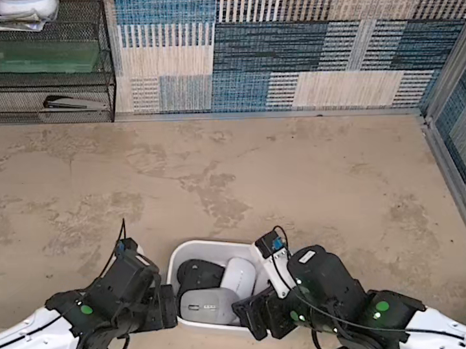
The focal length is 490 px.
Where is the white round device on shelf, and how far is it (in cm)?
(40, 4), 89.9 cm
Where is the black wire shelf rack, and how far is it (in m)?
(9, 52), 0.998 m
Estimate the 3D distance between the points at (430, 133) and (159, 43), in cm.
71.1
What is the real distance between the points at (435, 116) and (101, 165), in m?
0.850
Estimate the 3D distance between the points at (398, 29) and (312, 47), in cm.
18.9
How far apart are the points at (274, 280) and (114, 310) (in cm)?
24.1
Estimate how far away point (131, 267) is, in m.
0.658
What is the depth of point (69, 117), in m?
1.099
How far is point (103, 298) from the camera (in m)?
0.659
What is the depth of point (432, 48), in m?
1.130
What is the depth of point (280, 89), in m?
1.220
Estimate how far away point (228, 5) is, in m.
1.041
